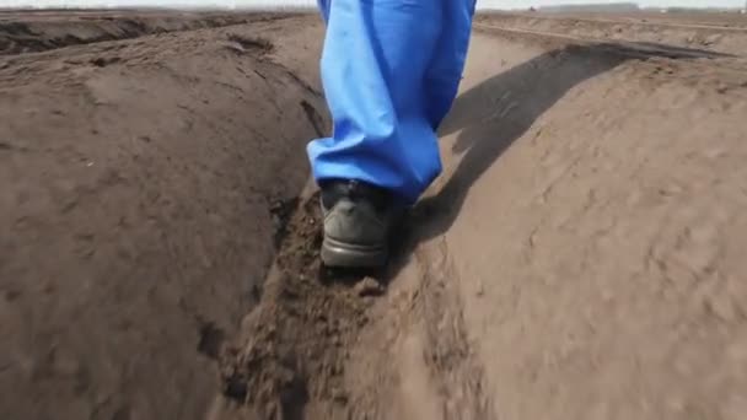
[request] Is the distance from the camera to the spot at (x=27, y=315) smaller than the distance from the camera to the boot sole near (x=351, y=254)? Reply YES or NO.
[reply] YES
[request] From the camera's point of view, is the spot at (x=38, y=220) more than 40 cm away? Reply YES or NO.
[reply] YES
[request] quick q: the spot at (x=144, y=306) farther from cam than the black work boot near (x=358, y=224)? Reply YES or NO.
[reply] NO
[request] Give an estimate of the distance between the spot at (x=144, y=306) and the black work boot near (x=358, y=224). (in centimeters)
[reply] Approximately 31.5 cm.
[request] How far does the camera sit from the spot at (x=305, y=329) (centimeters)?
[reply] Estimated at 98.5 cm.
